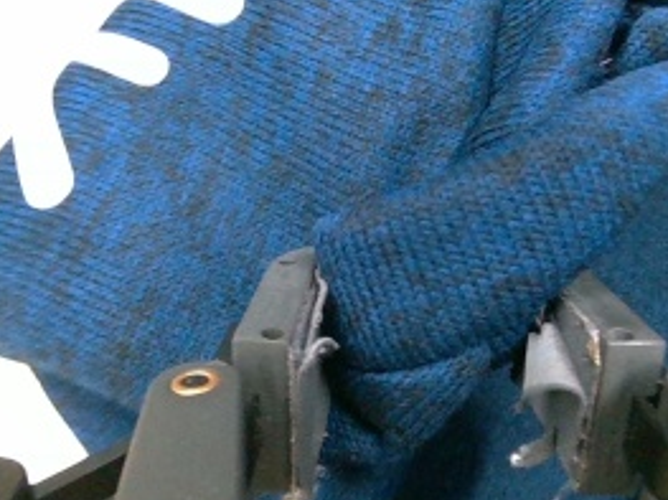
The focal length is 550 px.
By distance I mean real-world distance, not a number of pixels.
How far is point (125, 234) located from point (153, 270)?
0.035 feet

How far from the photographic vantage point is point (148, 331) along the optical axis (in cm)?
11.9

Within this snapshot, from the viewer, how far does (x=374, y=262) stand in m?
0.085

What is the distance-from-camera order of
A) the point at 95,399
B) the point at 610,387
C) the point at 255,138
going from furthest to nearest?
the point at 255,138 > the point at 95,399 > the point at 610,387

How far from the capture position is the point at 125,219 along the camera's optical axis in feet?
0.417

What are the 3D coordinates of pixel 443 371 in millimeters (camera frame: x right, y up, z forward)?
(17, -19, 84)

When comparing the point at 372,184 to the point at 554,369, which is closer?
the point at 554,369

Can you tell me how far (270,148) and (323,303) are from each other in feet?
0.190

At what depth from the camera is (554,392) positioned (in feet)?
0.249

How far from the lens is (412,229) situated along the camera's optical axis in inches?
3.31

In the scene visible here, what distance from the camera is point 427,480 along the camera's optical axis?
11.3cm

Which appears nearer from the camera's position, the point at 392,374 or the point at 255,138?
the point at 392,374

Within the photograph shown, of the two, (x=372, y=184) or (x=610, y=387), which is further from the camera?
(x=372, y=184)

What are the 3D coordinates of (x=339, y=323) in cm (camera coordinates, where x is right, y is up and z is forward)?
(0.1, -1.2, 8.7)

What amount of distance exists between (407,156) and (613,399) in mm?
76

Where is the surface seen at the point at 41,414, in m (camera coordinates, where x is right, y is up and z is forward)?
(-0.066, -0.037, 0.128)

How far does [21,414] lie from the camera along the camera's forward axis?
128 millimetres

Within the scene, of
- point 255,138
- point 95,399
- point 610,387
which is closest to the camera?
point 610,387

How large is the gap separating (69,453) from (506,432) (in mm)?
89

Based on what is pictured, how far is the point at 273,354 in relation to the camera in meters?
0.072

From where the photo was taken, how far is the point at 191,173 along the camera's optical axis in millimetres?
132

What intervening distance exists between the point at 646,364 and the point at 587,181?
2.7 cm
